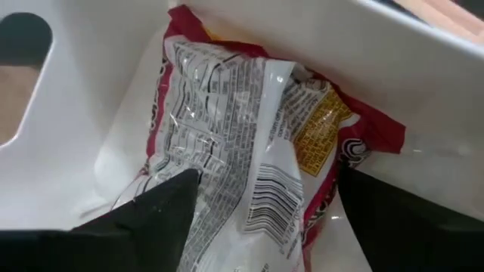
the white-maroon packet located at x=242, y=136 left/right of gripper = left
